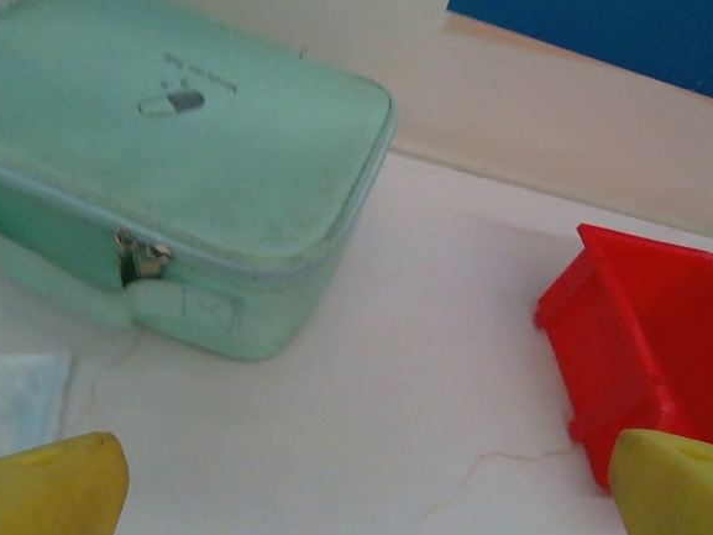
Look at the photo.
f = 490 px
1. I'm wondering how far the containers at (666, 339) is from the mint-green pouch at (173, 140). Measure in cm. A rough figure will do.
~38 centimeters
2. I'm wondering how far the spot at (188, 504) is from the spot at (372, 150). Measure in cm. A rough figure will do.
~22 centimeters
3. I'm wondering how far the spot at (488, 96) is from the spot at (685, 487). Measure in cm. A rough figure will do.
~44 centimeters
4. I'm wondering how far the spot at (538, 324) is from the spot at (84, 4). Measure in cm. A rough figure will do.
~39 centimeters
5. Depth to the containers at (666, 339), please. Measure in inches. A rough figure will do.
~15 inches
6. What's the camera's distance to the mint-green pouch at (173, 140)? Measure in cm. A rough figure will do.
~27 centimeters
